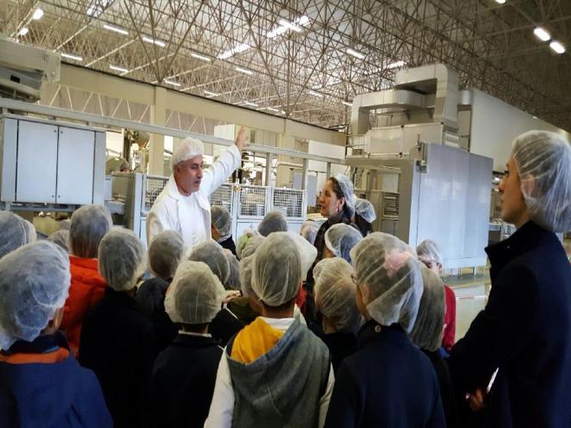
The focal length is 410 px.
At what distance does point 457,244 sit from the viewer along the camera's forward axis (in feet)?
20.0

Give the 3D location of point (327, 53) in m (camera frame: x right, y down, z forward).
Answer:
(1.39, -5.36, 13.70)

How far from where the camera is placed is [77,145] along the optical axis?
278 centimetres

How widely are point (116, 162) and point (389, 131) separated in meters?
4.03

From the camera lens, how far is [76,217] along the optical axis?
187cm

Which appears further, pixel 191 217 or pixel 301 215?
pixel 301 215

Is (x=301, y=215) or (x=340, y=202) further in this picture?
(x=301, y=215)

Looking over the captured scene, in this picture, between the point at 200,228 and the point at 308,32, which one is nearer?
the point at 200,228

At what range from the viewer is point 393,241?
1222 millimetres

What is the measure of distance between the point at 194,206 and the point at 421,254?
147 centimetres

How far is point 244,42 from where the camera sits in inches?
508

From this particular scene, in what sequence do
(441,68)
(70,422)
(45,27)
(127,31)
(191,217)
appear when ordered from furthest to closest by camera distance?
(45,27) > (127,31) > (441,68) > (191,217) > (70,422)

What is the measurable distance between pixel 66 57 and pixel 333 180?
44.5 ft

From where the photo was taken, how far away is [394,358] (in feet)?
3.46

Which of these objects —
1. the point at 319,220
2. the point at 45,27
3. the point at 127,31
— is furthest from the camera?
the point at 45,27

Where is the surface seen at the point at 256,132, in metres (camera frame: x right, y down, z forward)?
(-1.03, -2.96, 14.85)

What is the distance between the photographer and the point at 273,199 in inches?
171

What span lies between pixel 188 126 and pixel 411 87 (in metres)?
12.2

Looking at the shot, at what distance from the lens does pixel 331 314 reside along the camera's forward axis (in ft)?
4.61

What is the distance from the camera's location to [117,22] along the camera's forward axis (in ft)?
41.2

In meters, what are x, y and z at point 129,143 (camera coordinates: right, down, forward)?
(-1.78, -0.81, 4.69)

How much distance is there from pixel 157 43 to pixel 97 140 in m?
9.45

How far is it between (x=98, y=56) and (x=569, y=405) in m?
16.3
